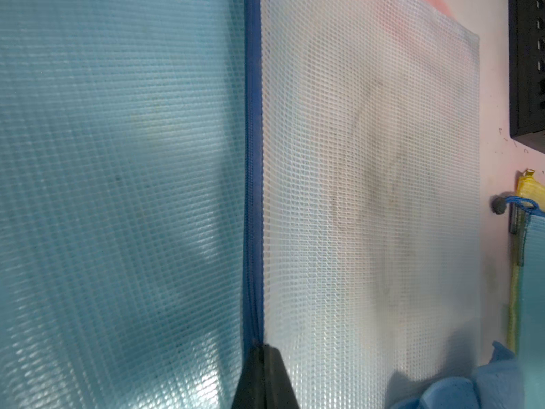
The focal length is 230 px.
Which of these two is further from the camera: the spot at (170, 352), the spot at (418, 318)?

spot at (418, 318)

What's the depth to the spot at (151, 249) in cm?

9.6

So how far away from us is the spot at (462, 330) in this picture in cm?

19.7

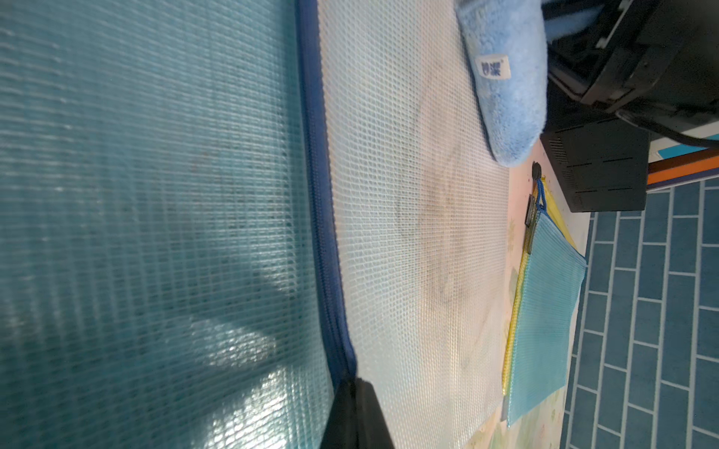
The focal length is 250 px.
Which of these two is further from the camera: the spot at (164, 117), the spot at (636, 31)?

spot at (636, 31)

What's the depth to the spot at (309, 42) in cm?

9.2

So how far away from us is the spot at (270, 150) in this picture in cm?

9.0

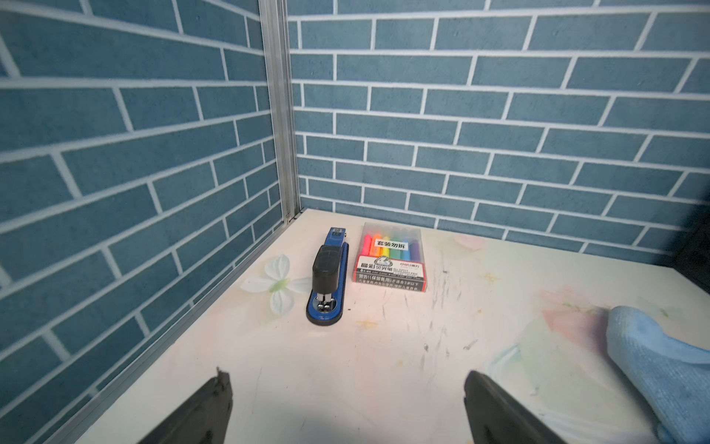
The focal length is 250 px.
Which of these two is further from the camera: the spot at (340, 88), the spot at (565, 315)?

spot at (340, 88)

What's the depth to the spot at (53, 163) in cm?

19.2

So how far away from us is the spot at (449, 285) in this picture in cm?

32.9

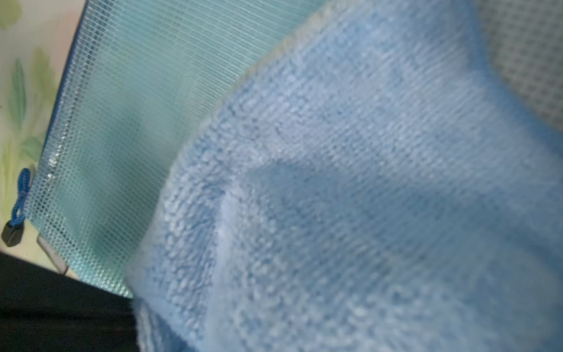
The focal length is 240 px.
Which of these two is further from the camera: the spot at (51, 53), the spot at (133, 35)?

spot at (51, 53)

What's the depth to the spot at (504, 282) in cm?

7.3

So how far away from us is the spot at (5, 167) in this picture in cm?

17.8

